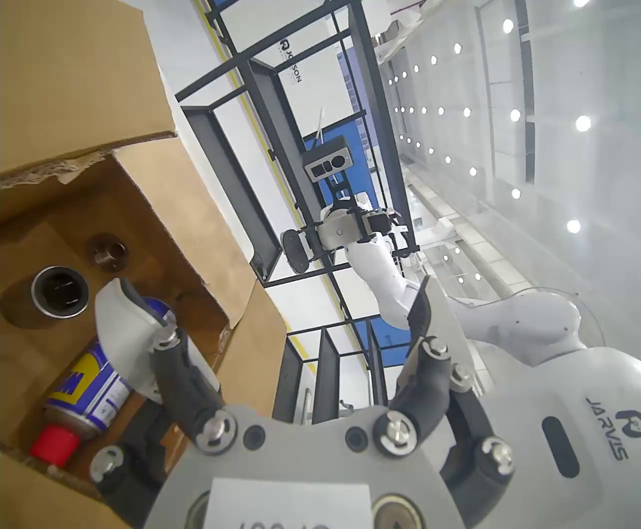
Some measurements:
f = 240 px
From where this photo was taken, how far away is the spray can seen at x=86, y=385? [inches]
8.6

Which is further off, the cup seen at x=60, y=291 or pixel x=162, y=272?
pixel x=162, y=272

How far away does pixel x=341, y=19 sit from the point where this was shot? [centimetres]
222.0

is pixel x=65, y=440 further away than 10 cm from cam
yes

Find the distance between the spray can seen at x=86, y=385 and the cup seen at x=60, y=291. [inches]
3.7

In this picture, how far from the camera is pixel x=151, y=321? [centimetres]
7.9

